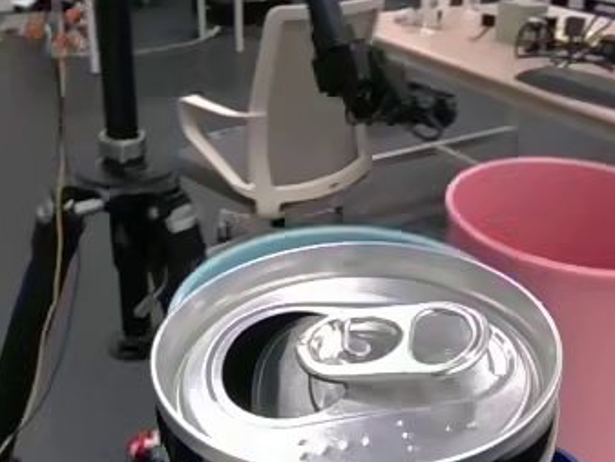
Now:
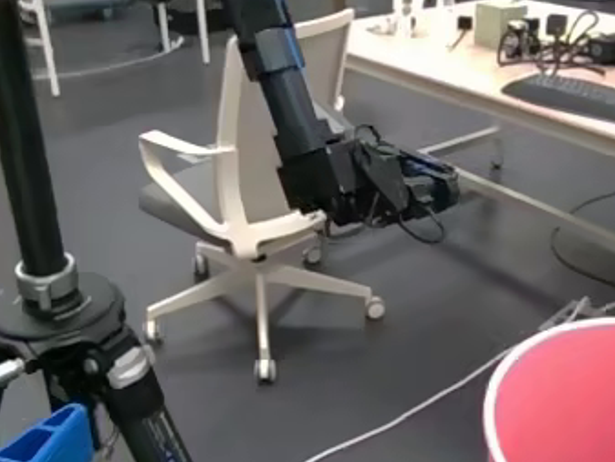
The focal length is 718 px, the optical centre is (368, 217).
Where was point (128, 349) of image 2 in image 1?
[182, 204]
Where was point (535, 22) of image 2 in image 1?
[553, 21]
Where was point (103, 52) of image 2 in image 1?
[141, 35]
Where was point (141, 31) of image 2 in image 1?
[178, 19]
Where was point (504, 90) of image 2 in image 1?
[517, 77]
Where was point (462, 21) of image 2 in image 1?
[486, 18]
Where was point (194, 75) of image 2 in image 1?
[227, 63]
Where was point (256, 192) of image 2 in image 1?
[281, 156]
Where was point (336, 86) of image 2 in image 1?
hidden
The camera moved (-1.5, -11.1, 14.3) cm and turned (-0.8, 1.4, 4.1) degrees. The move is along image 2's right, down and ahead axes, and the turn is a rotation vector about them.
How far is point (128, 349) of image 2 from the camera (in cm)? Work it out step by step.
In image 1: (182, 204)
Lens distortion: small
Corrected for the turn = (182, 204) rotated by (0.8, -1.4, -4.1) degrees = (162, 208)
Disparity in y = 208 − 349 = -141 px
Pixels from centre = 208 − 217 = -9 px
Depth = (focal length × move down − pixels from centre × move ahead) ÷ disparity = (718 × (-11.1) − (-9) × 14.3) ÷ (-141) = (-7969.8 − (-128.7)) ÷ (-141) = -7841.1 ÷ (-141) = 55.6 cm
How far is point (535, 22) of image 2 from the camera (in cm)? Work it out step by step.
In image 1: (553, 21)
Lens distortion: small
Corrected for the turn = (553, 21) rotated by (0.8, -1.4, -4.1) degrees = (520, -1)
Disparity in y = -1 − 22 = -23 px
Pixels from centre = -1 − 217 = -218 px
Depth = (focal length × move down − pixels from centre × move ahead) ÷ disparity = (718 × (-11.1) − (-218) × 14.3) ÷ (-23) = (-7969.8 − (-3117.4)) ÷ (-23) = -4852.4 ÷ (-23) = 211.0 cm
